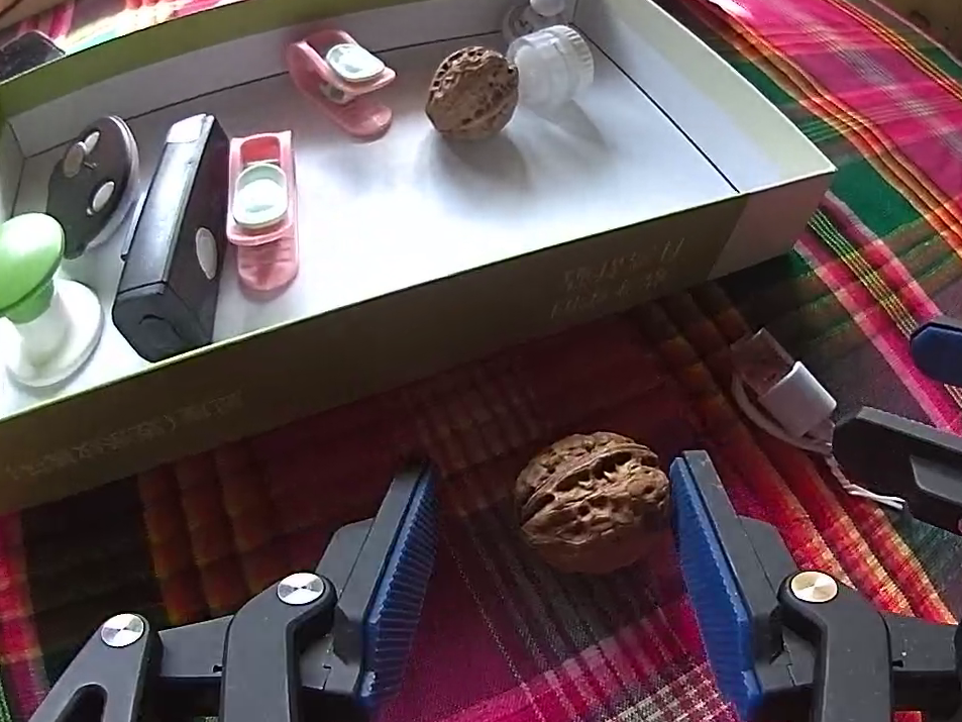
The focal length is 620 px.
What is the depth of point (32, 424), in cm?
8.5
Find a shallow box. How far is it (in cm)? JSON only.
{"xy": [634, 271], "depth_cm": 14.5}
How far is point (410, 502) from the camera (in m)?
0.101
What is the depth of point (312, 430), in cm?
12.9
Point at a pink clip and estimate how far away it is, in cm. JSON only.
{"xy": [262, 215], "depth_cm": 13.5}
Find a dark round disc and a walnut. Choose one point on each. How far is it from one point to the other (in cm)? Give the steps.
Dark round disc: pixel (94, 168), depth ≈ 14.1 cm
Walnut: pixel (471, 94), depth ≈ 17.6 cm
Difference across the image ≈ 11.1 cm
Depth difference = 17.6 − 14.1 = 3.5 cm
Total distance = √(difference across the image² + depth difference²) = √(11.1² + 3.5²) = 11.6 cm
